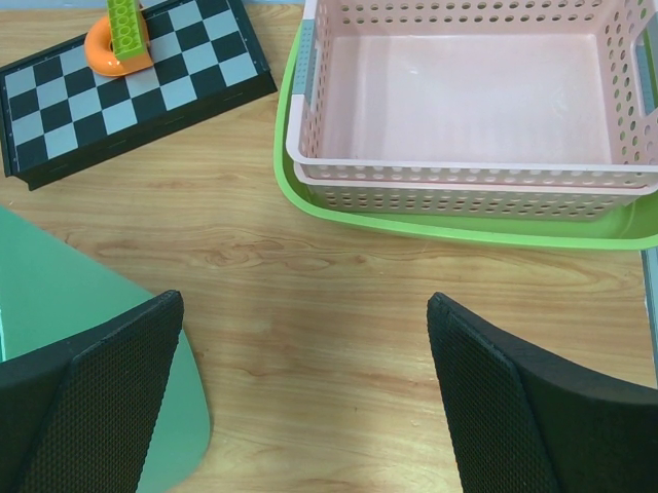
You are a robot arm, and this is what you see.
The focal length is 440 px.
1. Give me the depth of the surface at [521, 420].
The camera is 8.0cm from the surface at [521, 420].
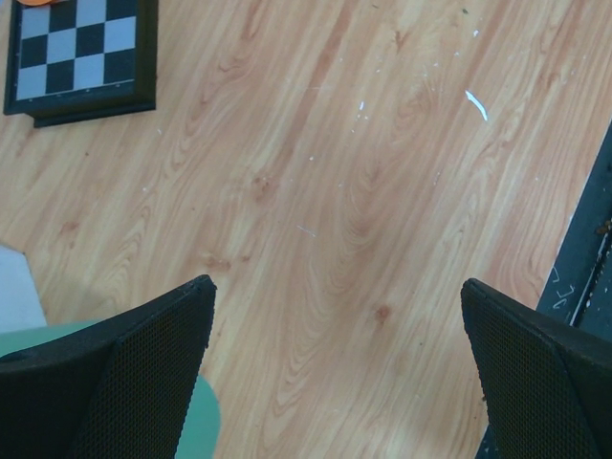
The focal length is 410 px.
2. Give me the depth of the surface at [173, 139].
The camera is 44.9cm from the surface at [173, 139].
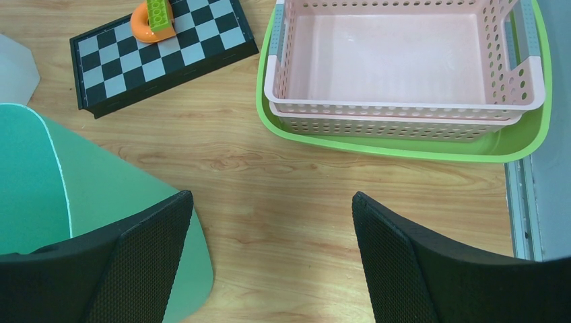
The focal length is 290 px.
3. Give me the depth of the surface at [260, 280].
The camera is 39.4cm from the surface at [260, 280].
